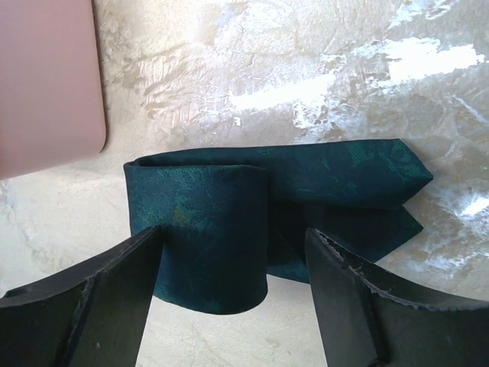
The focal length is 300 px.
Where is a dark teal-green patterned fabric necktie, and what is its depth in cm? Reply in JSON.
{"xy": [234, 209], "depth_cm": 13.6}
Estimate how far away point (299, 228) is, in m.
0.164
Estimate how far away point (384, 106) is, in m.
0.138
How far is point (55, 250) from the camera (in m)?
0.310
